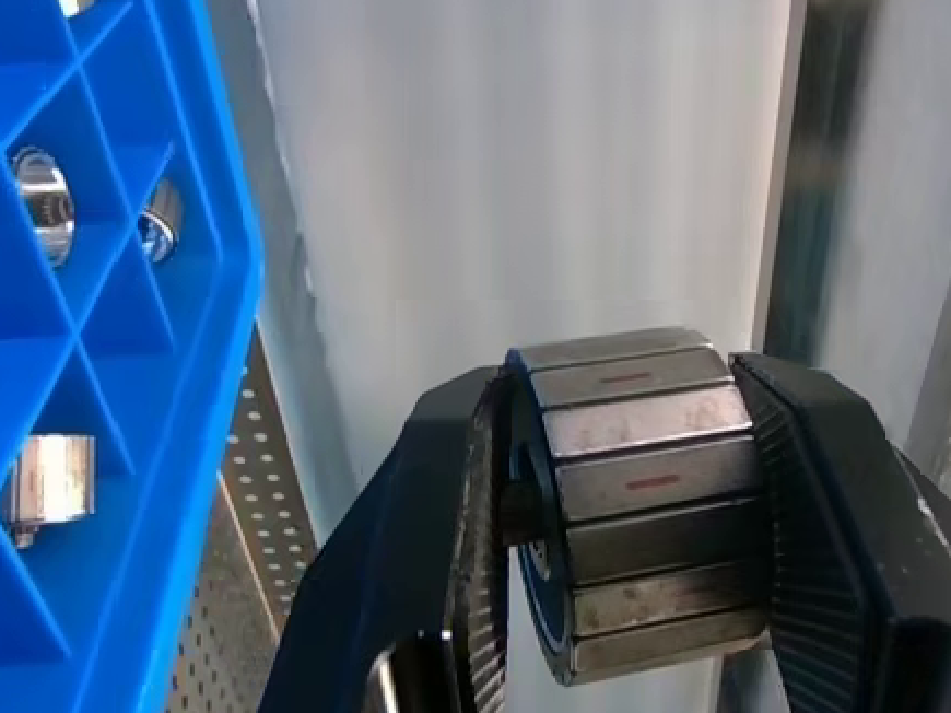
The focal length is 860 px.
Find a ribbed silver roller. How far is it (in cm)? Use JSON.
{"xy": [646, 547], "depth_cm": 8.4}
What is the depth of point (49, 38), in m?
0.19
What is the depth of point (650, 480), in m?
0.08
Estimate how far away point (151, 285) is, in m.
0.25
